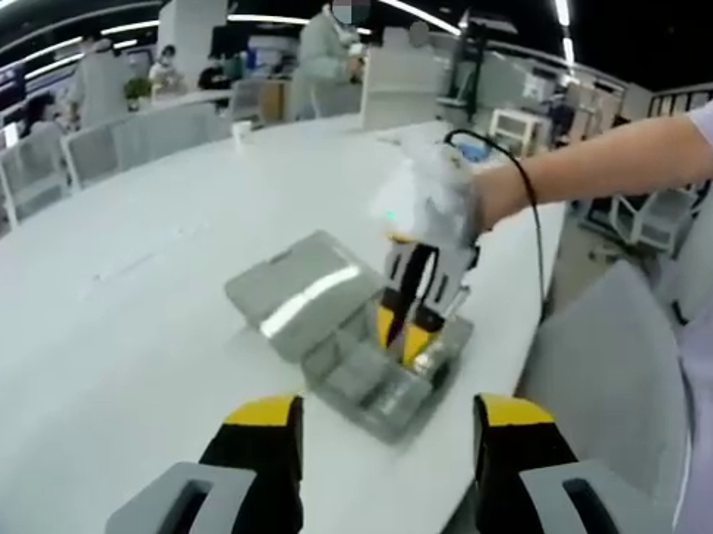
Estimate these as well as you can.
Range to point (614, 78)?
328.8 centimetres
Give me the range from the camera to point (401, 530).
19.3 centimetres
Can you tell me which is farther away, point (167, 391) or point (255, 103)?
point (255, 103)
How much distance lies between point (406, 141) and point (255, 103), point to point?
223.7 centimetres
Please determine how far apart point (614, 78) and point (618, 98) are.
40.1 centimetres
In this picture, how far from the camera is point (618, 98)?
341.1 centimetres
